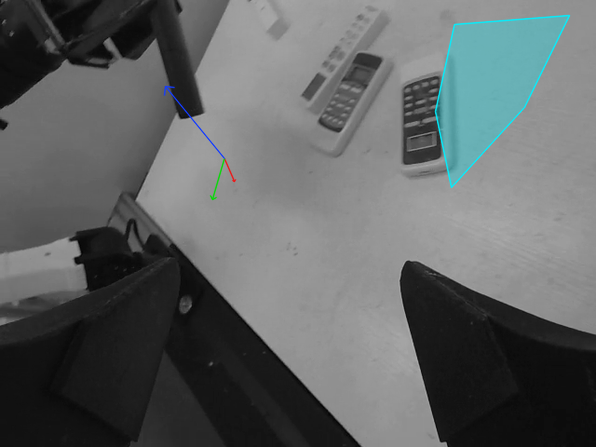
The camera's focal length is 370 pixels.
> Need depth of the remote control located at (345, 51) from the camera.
I'd estimate 18.3 inches.
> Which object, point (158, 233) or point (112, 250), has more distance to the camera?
That's point (158, 233).
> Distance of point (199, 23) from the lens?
Depth: 29.5 inches.
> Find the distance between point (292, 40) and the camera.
It's about 22.3 inches away.
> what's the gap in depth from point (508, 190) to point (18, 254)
Point (18, 254) sits 6.0 inches further back.
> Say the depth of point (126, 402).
That's 4.1 inches.
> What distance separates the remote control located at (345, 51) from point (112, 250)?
About 16.4 inches.
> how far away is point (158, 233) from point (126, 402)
Straight line: 23.7 inches.
